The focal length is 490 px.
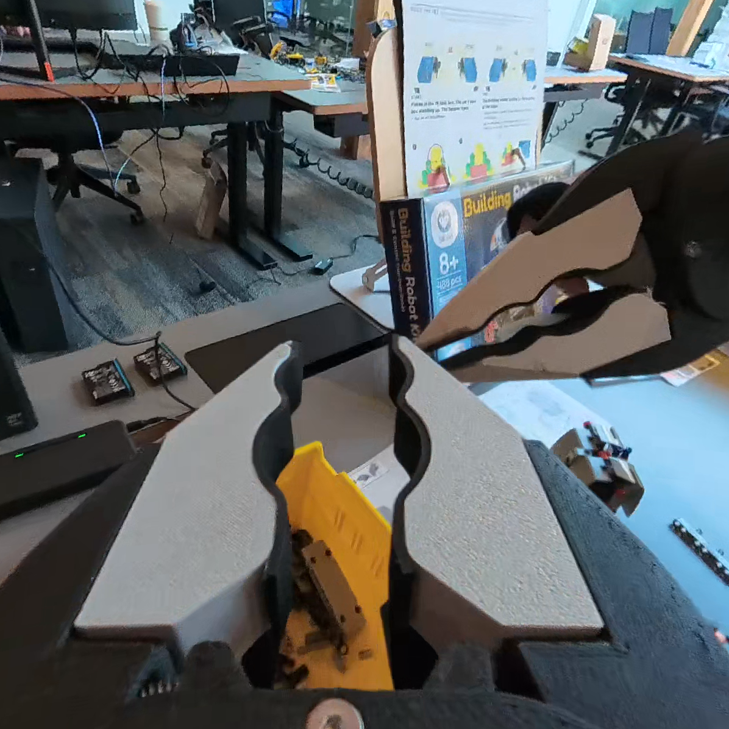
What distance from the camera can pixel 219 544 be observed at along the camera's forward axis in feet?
0.24

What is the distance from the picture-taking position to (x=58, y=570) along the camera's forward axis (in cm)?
6.8

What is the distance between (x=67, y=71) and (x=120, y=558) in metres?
1.69

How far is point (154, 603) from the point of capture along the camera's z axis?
0.06 metres

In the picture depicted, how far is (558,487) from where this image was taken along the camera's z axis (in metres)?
0.08

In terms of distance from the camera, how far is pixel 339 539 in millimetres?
370

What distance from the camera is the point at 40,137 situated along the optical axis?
134.7 cm

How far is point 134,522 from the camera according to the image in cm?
7.5

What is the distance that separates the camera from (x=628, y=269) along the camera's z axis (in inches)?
8.06

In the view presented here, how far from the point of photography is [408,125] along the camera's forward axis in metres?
0.56

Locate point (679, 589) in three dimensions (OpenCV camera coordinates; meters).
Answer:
(0.043, 0.032, 0.068)

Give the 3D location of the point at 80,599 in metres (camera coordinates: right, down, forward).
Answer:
(-0.039, 0.033, 0.064)

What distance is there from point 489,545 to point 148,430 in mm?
486

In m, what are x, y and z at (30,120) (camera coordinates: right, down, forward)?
(-0.887, -0.633, 1.304)

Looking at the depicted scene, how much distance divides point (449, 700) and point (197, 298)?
6.656 ft
